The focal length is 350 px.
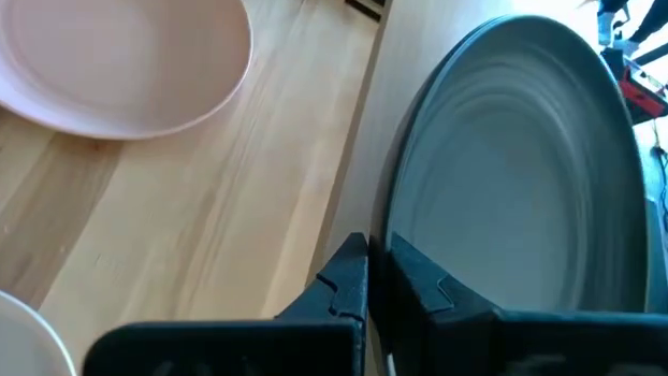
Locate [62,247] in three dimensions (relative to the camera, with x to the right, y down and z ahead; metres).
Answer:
(-0.177, 0.039, 0.228)

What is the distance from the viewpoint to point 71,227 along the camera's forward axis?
23.2cm

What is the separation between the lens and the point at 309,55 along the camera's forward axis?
0.350 meters

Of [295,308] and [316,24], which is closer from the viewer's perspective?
[295,308]

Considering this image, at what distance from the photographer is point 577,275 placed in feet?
0.581

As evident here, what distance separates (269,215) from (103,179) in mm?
121

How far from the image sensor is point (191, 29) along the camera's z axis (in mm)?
303

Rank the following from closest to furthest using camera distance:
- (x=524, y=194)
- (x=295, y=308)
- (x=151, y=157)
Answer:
(x=295, y=308) → (x=524, y=194) → (x=151, y=157)

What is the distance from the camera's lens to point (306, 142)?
0.323 m

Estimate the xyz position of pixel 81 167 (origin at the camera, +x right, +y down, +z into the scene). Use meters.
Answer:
(-0.177, -0.015, 0.244)

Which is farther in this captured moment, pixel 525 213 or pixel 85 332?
pixel 85 332

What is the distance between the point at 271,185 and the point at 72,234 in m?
0.142

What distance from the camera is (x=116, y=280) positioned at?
0.773 feet

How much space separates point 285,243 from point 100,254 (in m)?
0.130

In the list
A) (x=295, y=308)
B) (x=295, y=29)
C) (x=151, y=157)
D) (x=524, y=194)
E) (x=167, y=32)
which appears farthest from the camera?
(x=295, y=29)

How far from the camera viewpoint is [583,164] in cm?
17.9

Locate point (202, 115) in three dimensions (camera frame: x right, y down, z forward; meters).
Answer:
(-0.101, -0.056, 0.269)

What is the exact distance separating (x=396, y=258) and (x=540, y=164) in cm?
12.1

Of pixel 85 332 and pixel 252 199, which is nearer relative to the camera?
pixel 85 332

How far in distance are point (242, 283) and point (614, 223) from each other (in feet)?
0.802

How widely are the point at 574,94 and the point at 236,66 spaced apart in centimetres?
24.6

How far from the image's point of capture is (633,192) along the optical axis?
183 millimetres

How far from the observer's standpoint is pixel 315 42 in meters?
0.357
